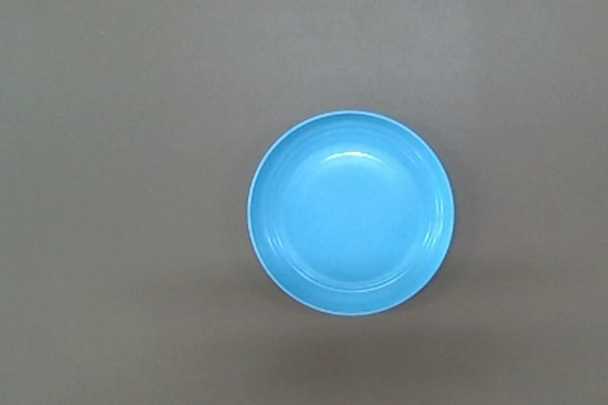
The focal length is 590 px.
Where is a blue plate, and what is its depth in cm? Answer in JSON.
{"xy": [351, 196], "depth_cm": 57.2}
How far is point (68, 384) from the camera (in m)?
0.611
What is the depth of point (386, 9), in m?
0.553
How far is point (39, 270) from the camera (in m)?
0.594
